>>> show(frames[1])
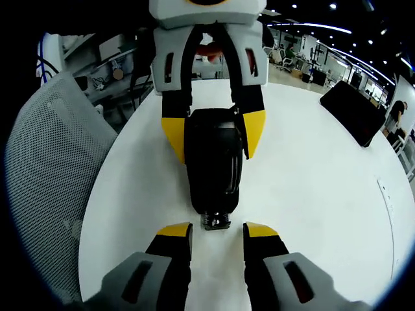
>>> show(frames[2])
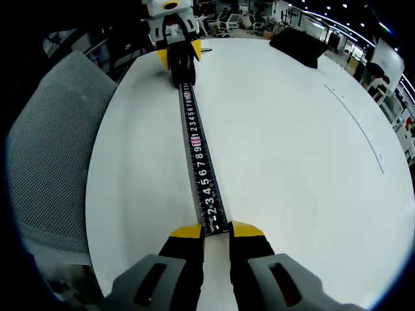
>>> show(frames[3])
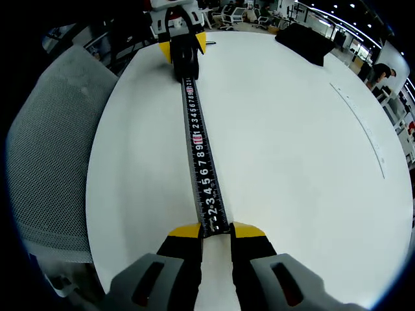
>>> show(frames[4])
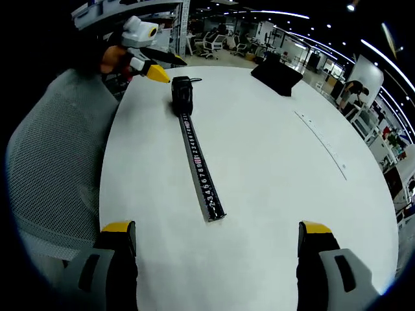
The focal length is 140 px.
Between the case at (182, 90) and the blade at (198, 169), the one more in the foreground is the blade.
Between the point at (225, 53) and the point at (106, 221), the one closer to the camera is the point at (106, 221).
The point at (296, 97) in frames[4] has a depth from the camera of 510 millimetres.
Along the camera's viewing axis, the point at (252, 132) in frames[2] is 179 millimetres out.
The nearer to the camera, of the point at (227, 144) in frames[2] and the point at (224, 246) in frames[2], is the point at (224, 246) in frames[2].
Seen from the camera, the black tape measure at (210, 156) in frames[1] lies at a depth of 101 millimetres.
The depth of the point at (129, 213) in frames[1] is 134 millimetres.
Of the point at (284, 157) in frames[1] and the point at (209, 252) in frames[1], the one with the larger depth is the point at (284, 157) in frames[1].
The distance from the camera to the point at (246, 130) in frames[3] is 172 millimetres.
